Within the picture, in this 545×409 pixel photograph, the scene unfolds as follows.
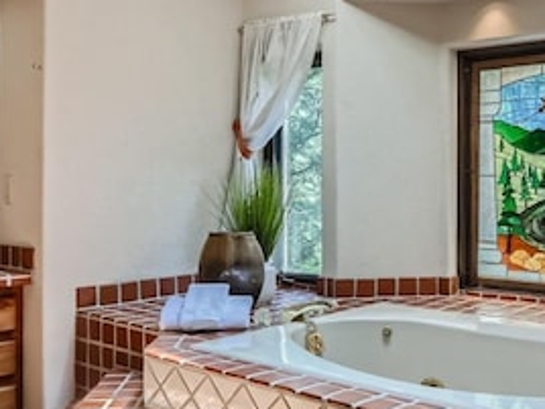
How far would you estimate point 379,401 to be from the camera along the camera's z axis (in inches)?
69.6

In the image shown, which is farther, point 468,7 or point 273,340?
point 468,7

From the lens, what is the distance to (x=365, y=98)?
127 inches

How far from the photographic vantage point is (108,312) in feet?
10.3

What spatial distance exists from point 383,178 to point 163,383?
58.6 inches

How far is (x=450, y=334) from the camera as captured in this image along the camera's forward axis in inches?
104

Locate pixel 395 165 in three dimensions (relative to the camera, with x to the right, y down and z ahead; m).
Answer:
(0.64, -0.20, 3.26)

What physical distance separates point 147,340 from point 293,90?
1.45m

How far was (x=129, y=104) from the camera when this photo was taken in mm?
3322

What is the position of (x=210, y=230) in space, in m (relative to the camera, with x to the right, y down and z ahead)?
(-0.31, 0.14, 3.68)

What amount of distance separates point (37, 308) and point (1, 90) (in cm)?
103

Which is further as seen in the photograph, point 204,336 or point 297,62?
point 297,62

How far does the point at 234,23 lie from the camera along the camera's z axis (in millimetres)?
3710

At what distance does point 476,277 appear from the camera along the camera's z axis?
10.9ft

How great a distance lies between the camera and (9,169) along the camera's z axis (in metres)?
3.26

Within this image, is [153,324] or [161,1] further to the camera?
[161,1]

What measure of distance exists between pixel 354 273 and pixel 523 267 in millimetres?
869

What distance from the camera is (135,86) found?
11.0 feet

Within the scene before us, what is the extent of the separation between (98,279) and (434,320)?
1587mm

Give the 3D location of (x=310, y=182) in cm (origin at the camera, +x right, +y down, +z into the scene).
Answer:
(23, -13, 363)

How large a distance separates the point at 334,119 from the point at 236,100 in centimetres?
68
